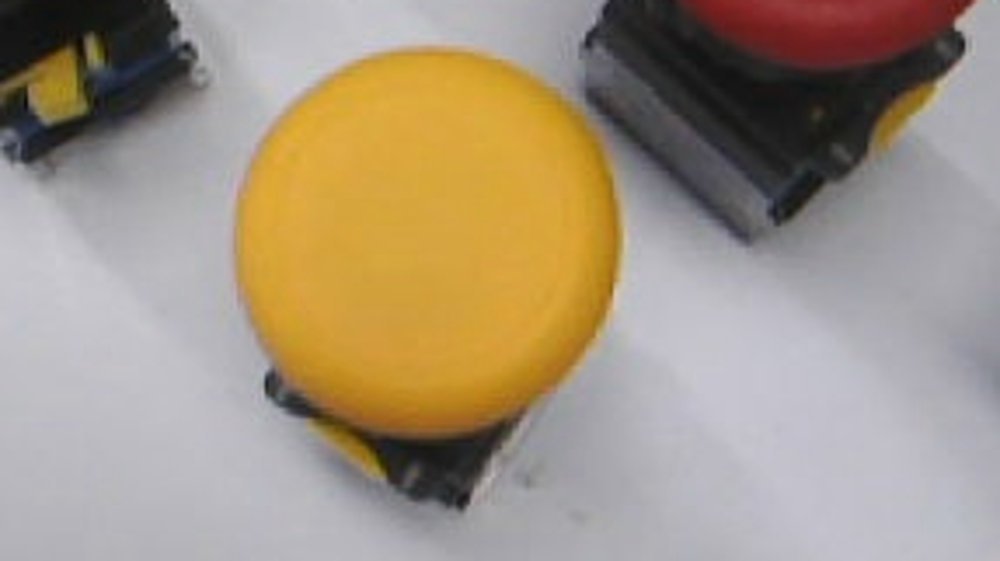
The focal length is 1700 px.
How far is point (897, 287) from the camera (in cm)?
23.7
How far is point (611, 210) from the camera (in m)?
0.17
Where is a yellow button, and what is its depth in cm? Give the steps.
Location: (430, 224)
Opposite edges: (428, 50), (428, 437)
Size in pixels = 437 - 50 = 387 px
Real size ~ 3.8 cm
Distance from the camera = focal length * real size / size in pixels = 1700 * 3.8 / 387 = 16.7 cm
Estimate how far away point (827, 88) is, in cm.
20.4
